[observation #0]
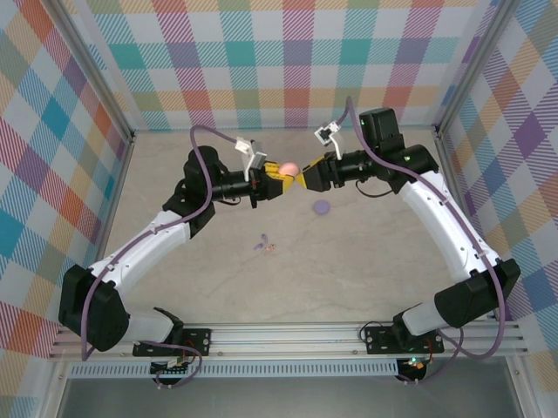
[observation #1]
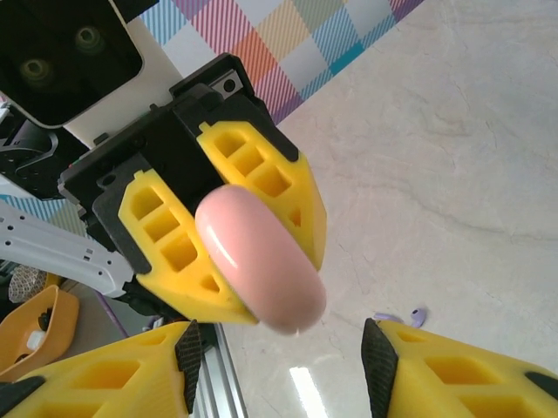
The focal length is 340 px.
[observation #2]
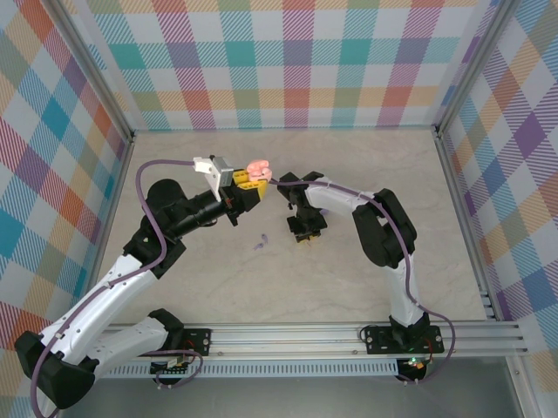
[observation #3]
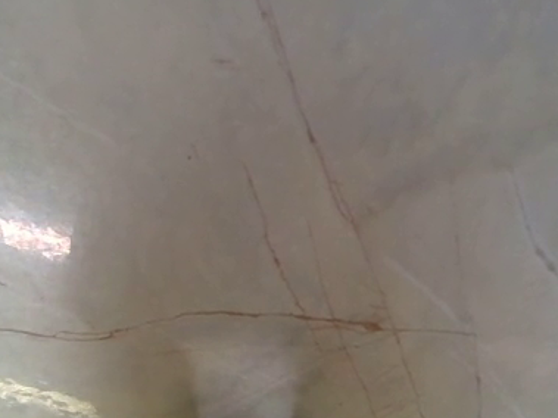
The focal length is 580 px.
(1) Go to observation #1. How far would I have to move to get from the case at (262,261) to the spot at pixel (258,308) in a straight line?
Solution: 13 mm.
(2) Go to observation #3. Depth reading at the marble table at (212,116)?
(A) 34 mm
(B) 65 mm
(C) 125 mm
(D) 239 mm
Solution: B
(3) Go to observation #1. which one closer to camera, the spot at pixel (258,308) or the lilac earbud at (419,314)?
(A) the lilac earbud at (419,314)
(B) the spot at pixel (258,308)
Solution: B
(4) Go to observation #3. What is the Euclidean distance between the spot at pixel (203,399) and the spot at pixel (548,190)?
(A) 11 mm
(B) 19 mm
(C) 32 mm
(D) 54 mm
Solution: D
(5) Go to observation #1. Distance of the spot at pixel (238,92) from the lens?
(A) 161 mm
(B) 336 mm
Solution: A
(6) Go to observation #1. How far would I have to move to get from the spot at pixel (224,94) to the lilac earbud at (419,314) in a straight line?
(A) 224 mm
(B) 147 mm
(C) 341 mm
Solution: C
